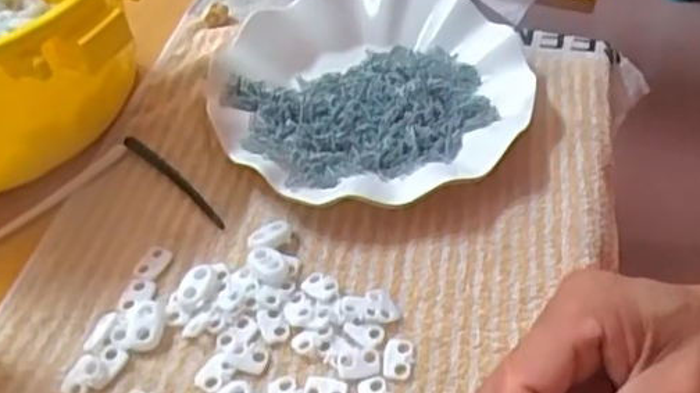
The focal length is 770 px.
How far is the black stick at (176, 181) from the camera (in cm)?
41.4
